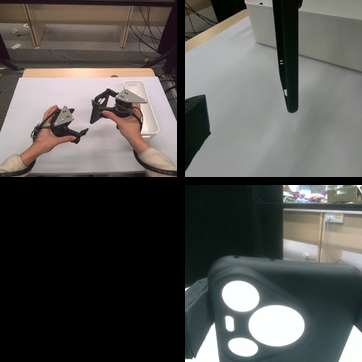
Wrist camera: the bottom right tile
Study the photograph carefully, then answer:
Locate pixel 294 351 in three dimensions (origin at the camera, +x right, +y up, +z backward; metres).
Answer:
(0.012, -0.043, -0.089)

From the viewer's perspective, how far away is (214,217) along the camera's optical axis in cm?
121.6

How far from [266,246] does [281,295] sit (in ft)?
5.061

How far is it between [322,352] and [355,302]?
34 mm

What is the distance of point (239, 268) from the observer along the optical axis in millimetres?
76

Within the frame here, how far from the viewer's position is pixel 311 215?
1676 millimetres

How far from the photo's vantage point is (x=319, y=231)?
1663 millimetres

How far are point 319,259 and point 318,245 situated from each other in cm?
17.4

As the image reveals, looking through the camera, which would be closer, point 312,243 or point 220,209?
point 220,209

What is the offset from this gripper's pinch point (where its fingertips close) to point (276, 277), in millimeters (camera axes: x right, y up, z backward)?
(-3, 5, 34)

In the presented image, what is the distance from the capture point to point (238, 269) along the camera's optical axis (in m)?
0.076

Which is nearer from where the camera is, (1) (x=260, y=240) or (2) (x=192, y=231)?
(2) (x=192, y=231)

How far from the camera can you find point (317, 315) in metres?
0.084

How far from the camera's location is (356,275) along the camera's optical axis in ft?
0.261

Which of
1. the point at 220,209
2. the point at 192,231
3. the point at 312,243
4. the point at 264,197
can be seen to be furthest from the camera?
the point at 312,243

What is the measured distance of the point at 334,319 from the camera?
0.085 m

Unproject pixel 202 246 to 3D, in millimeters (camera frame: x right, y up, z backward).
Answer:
(-526, 199, -1162)

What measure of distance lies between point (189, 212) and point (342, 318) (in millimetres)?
1207

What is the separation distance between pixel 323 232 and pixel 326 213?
0.620 feet

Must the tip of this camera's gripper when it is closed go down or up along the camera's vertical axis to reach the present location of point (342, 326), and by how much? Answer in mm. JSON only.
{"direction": "down", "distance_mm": 21}

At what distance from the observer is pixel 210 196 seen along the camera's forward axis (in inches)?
45.88

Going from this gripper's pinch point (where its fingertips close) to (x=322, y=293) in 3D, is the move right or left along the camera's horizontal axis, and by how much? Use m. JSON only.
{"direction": "right", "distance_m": 0.020}

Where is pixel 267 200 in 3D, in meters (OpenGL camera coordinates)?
(-0.055, 0.631, -1.390)

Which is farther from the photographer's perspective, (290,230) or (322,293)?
(290,230)

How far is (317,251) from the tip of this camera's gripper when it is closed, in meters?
1.737

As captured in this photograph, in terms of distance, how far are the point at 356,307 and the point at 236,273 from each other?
64 mm

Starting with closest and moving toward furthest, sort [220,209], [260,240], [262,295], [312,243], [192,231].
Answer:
[262,295] < [192,231] < [220,209] < [260,240] < [312,243]
